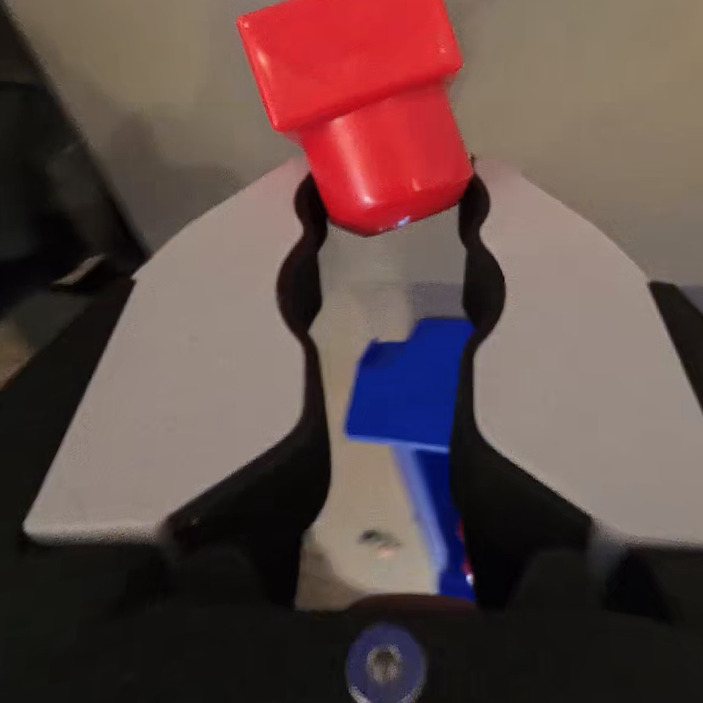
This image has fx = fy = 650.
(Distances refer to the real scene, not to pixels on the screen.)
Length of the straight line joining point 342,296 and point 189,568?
~34.8 centimetres
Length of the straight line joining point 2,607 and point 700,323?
~8.3 centimetres
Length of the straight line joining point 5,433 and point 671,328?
~8.1 centimetres
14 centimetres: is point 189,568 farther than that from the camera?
no
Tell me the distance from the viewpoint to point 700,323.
~8.4 centimetres
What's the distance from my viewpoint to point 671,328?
~8.4 centimetres
